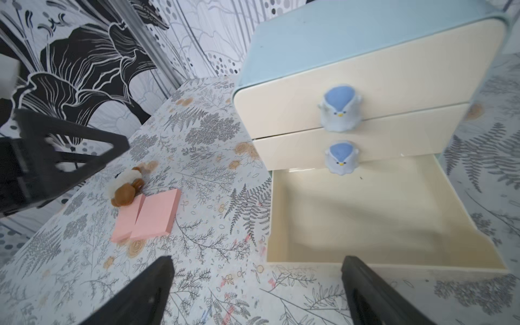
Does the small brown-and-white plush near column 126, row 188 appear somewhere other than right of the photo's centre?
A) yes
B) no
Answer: A
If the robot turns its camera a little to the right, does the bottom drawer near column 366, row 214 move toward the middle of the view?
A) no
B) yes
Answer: B
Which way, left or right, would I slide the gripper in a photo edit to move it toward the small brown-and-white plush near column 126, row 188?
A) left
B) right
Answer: A
